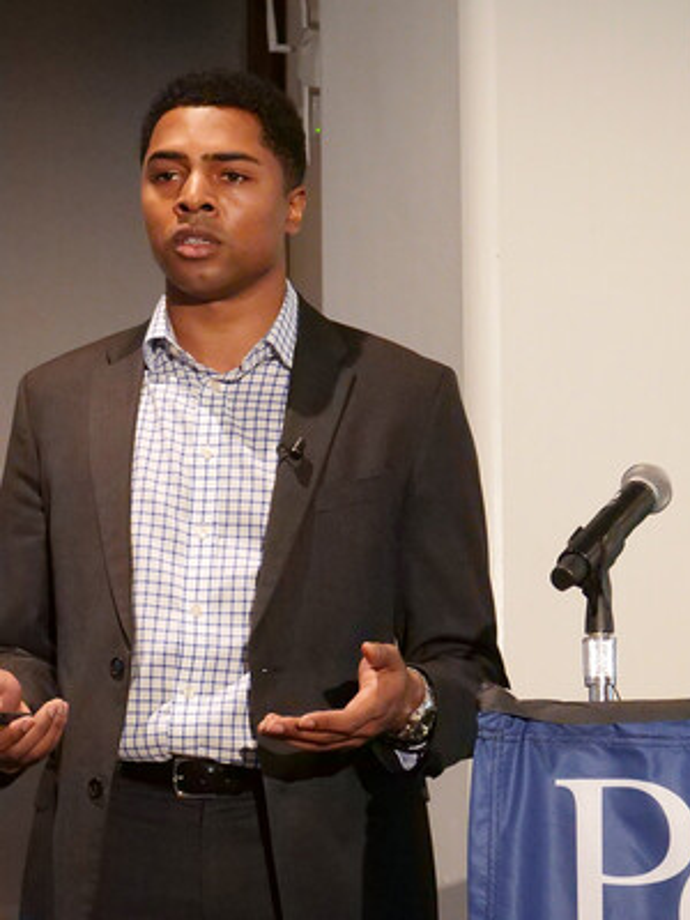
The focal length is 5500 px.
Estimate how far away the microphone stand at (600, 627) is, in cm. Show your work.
Opposite edges: (600, 568), (606, 702)
Physical size across the view ~ 14.7 cm
Apparent size = sqrt((606 - 600)**2 + (702 - 568)**2) = 134 px
Depth = focal length * physical size / apparent size = 5500 * 14.7 / 134 = 603.4 cm
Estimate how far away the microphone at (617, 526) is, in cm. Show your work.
Opposite edges: (661, 467), (557, 590)
Physical size across the view ~ 17.7 cm
Apparent size = sqrt((661 - 557)**2 + (590 - 467)**2) = 161 px
Depth = focal length * physical size / apparent size = 5500 * 17.7 / 161 = 604.7 cm
